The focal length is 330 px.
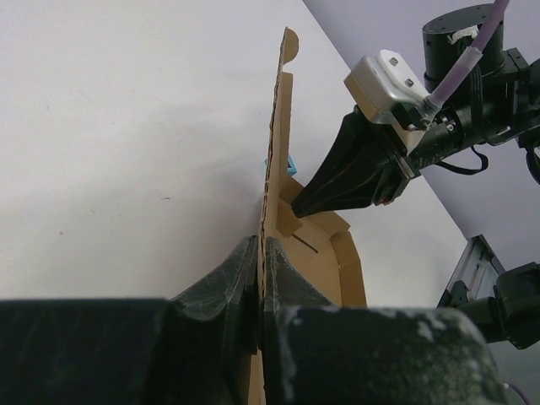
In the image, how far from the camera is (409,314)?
0.035 meters

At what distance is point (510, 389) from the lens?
0.515 m

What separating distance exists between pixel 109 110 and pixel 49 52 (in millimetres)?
74

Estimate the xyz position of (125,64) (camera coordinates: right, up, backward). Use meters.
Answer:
(-0.161, 0.153, -0.354)

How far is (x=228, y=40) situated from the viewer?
50.1 centimetres

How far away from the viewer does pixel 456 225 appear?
71.1 cm

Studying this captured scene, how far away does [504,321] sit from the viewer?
1.434ft

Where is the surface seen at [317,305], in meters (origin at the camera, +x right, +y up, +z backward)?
(0.010, -0.023, -0.075)

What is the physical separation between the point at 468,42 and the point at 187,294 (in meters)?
0.276

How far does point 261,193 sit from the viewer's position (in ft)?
1.277

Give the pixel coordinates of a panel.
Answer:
[275,143]

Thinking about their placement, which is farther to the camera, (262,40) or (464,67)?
(262,40)

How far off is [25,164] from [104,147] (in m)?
0.063

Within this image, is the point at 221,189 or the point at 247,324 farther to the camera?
the point at 221,189

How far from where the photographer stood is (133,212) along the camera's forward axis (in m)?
0.283

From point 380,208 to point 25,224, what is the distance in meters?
0.470

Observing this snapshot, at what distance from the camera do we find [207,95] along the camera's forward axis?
1.352 ft
